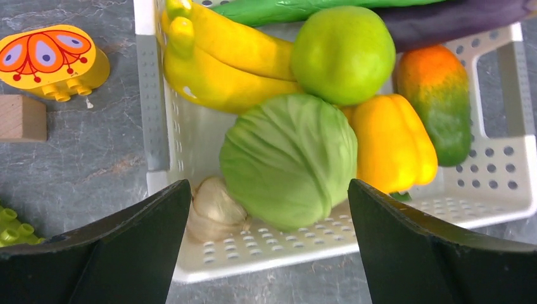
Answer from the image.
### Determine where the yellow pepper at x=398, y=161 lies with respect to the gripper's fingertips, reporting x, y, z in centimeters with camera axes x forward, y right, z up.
(5.4, 9.5, 1.2)

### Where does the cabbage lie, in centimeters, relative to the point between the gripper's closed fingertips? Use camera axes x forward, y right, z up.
(1.6, 1.2, 2.0)

